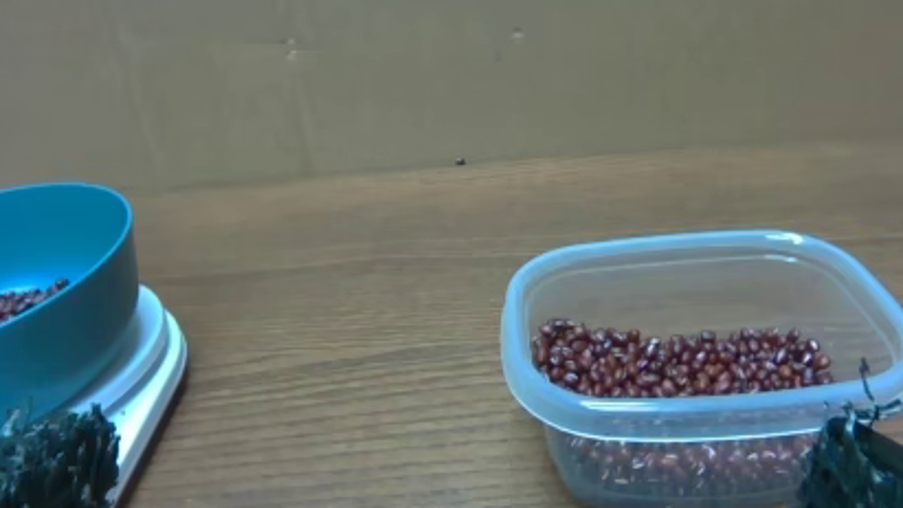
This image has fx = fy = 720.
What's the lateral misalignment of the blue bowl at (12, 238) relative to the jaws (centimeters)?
26.5 to the left
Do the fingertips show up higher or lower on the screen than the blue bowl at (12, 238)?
lower
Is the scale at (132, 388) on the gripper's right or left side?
left
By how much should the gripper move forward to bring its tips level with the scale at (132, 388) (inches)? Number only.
8.2
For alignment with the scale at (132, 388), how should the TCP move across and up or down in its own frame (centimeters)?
16.8 to the left, then 16.6 down
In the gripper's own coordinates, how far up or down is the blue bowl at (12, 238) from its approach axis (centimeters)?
12.4 down
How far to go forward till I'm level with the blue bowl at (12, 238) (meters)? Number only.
0.288
